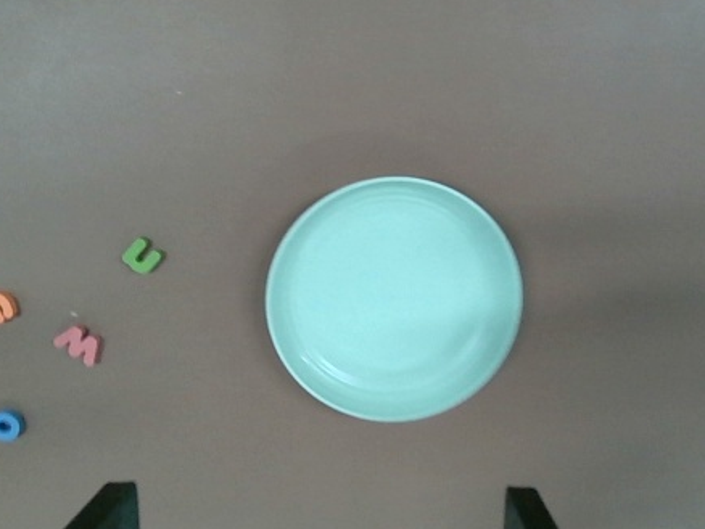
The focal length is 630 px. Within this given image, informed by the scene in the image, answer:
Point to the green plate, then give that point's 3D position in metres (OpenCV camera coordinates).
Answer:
(395,299), at (0.035, 0.029, 0.502)

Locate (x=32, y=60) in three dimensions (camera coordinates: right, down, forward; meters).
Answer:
(-0.234, -0.150, 0.462)

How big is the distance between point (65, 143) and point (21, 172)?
4.2 cm

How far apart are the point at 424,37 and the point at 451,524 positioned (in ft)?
1.366

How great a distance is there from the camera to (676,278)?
1.659 feet

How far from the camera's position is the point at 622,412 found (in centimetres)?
53.2

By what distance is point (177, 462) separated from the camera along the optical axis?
53.9cm

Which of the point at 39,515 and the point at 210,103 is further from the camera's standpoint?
the point at 39,515

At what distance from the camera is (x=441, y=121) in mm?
475

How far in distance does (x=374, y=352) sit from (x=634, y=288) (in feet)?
0.728

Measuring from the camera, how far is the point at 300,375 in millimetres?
498

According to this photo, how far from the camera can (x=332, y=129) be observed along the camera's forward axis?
0.476 meters

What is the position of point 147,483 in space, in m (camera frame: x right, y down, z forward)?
(-0.179, 0.191, 0.543)

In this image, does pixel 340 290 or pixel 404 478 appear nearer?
pixel 340 290

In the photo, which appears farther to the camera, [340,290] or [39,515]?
[39,515]

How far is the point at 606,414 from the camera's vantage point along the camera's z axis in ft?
1.746

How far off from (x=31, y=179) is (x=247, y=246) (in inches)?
6.74

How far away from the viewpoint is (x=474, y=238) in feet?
1.596
